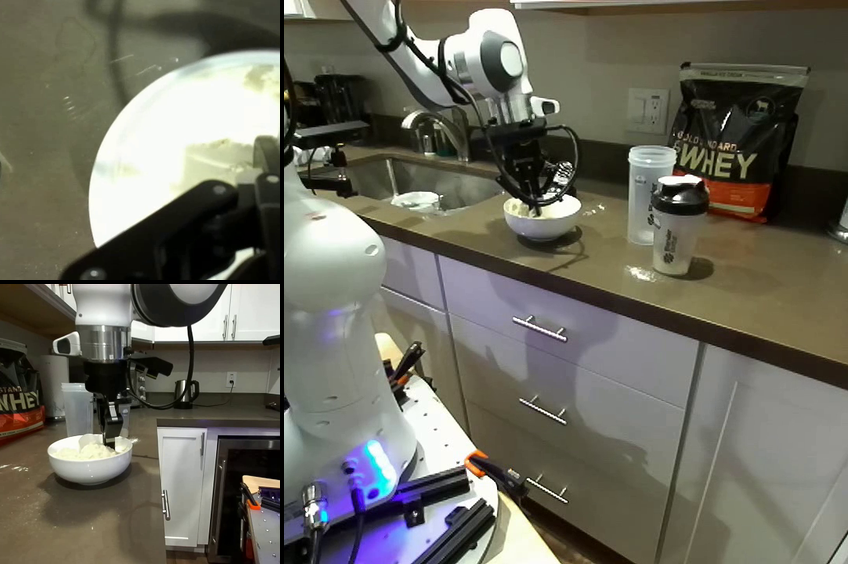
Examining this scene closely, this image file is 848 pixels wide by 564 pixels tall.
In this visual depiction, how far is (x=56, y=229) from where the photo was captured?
0.983ft

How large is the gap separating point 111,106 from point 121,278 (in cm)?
17.0

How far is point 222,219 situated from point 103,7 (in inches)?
6.30

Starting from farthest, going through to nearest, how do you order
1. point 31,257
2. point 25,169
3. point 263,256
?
1. point 31,257
2. point 25,169
3. point 263,256

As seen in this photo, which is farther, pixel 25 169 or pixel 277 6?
pixel 25 169

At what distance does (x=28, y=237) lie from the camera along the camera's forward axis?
31.1cm

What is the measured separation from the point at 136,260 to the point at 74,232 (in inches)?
8.30

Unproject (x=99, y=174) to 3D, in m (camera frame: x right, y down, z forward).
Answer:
(-0.018, 0.016, 0.185)

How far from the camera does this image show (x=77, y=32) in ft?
0.791

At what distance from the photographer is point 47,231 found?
0.303m

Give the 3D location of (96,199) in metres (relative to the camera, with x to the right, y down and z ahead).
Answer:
(-0.020, 0.028, 0.190)

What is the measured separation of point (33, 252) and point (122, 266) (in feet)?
0.795

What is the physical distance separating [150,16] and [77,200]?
13.9 cm

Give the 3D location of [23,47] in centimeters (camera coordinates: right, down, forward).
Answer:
(-7.1, -5.8, 25.8)

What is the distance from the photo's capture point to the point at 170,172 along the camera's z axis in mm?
194

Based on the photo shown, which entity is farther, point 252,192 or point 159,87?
point 159,87

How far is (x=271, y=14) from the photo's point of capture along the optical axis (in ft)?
0.643

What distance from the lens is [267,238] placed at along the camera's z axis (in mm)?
88

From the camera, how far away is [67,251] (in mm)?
304

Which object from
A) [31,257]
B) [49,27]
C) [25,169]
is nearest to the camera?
[49,27]

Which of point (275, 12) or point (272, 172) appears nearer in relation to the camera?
point (272, 172)

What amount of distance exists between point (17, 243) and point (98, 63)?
160 millimetres

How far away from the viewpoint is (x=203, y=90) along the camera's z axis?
0.177 metres
